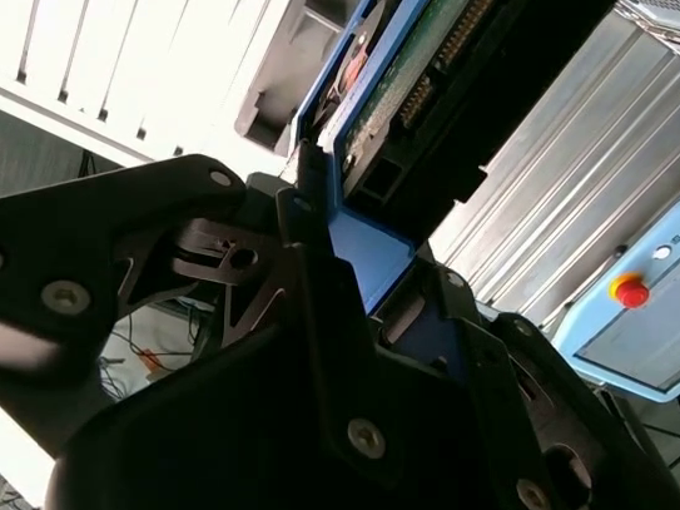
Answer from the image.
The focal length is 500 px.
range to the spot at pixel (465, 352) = 9.8 centimetres
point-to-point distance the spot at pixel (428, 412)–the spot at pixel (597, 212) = 52.9 centimetres
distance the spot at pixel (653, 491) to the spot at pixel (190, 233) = 10.0 centimetres
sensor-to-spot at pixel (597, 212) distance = 53.8 centimetres
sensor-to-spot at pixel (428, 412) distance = 8.3 centimetres
